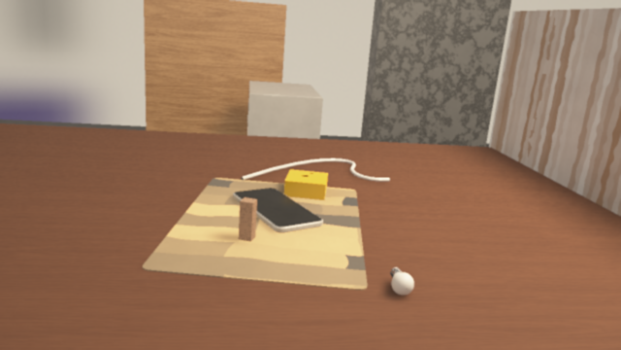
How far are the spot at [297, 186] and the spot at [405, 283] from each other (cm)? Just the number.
32.0

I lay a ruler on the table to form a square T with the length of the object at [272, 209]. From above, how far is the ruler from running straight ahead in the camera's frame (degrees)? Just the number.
58

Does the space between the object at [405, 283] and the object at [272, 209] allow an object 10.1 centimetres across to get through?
yes

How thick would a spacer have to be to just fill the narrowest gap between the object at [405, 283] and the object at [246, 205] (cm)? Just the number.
18.3

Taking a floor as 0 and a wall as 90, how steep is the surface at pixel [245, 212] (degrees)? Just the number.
90

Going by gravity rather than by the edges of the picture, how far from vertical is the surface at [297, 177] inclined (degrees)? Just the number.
89

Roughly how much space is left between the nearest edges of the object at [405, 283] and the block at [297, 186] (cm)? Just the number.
26.5

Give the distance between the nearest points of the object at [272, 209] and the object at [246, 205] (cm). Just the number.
3.3

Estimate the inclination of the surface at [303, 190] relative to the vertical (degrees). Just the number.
0

